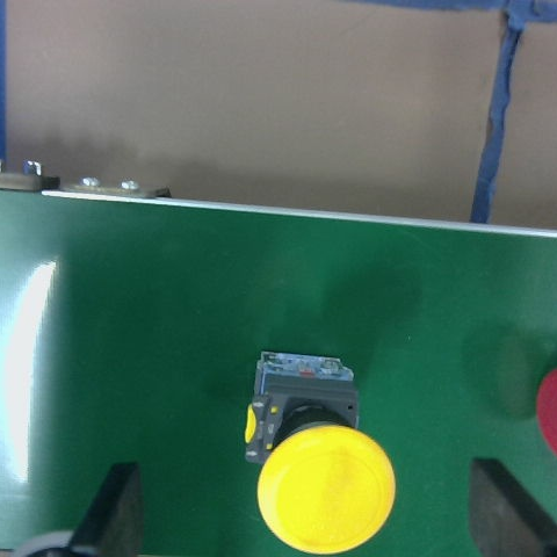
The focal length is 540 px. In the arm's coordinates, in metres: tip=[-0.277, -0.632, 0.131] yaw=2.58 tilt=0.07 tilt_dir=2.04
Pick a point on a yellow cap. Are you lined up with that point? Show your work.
Yellow cap: pixel (326, 484)
Spot straight below the gripper: (300, 473)
Gap right in the image ≈ 0.007 m
Gap up in the image ≈ 0.001 m
Image right, in the arm's axes = (cos(yaw), sin(yaw)) = (cos(2.58), sin(2.58)) = (-0.846, 0.533)
Image up, in the arm's axes = (-sin(yaw), cos(yaw)) = (-0.533, -0.846)
Move = gap right × image right + gap up × image up = 0.007 × (-0.846, 0.533) + 0.001 × (-0.533, -0.846) = (-0.006, 0.003) m
Target = tip + move = (-0.277, -0.632) + (-0.006, 0.003) = (-0.283, -0.629) m
Distance to move = √((-0.006)² + 0.003²) = 0.007 m
Lined up (within 0.02 m)? 0.007 < 0.02, so yes
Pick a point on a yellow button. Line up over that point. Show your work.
Yellow button: pixel (251, 424)
Spot straight below the gripper: (300, 473)
Gap right in the image ≈ -0.013 m
Gap up in the image ≈ 0.000 m
Image right, in the arm's axes = (cos(yaw), sin(yaw)) = (cos(2.58), sin(2.58)) = (-0.846, 0.533)
Image up, in the arm's axes = (-sin(yaw), cos(yaw)) = (-0.533, -0.846)
Move = gap right × image right + gap up × image up = -0.013 × (-0.846, 0.533) + 0.000 × (-0.533, -0.846) = (0.011, -0.007) m
Target = tip + move = (-0.277, -0.632) + (0.011, -0.007) = (-0.266, -0.639) m
Distance to move = √(0.011² + (-0.007)²) = 0.013 m
Lined up already (within 0.02 m)? 0.013 < 0.02, so yes
